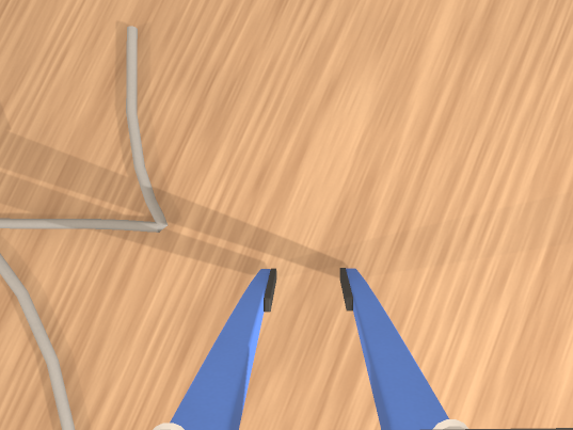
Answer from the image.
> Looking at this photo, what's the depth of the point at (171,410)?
It's roughly 161 mm from the lens.
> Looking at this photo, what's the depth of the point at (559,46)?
It's roughly 162 mm from the lens.
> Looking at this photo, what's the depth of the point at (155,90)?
It's roughly 174 mm from the lens.
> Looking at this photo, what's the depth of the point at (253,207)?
It's roughly 166 mm from the lens.
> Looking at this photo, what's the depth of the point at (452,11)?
It's roughly 167 mm from the lens.
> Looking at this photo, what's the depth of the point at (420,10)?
It's roughly 168 mm from the lens.
